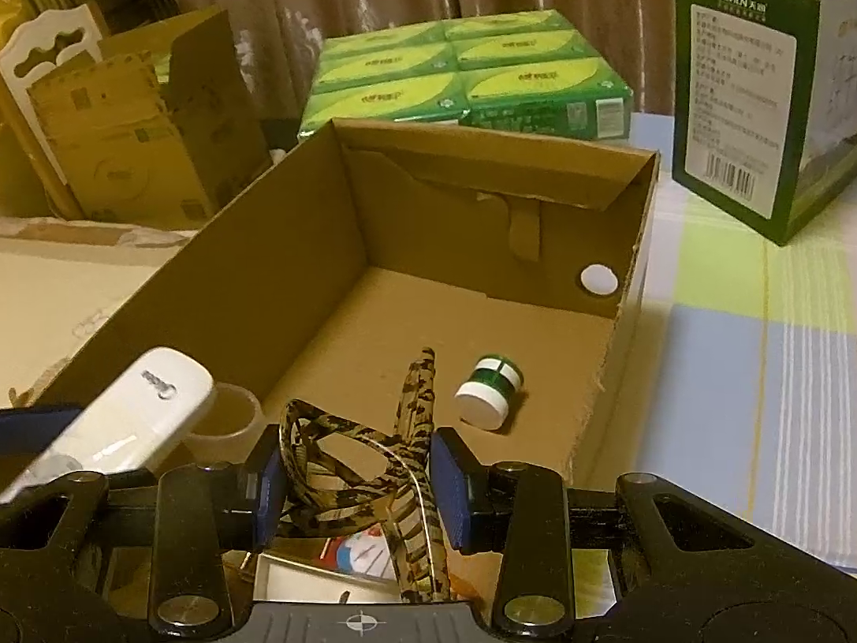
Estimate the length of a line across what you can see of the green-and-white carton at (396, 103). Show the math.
Physical size ≈ 13.0 cm
Edge pixels: (304, 113), (464, 96)
Size in pixels = √((464 − 304)² + (113 − 96)²) = 161 px
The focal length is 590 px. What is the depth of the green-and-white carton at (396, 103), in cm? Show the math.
Distance from the camera = focal length × physical size / size in pixels = 590 × 13.0 / 161 = 47.6 cm
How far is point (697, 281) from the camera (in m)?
0.374
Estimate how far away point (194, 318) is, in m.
0.310
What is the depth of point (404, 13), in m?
1.419
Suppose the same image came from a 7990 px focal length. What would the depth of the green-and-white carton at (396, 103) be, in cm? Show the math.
Distance from the camera = focal length × physical size / size in pixels = 7990 × 13.0 / 161 = 645.2 cm
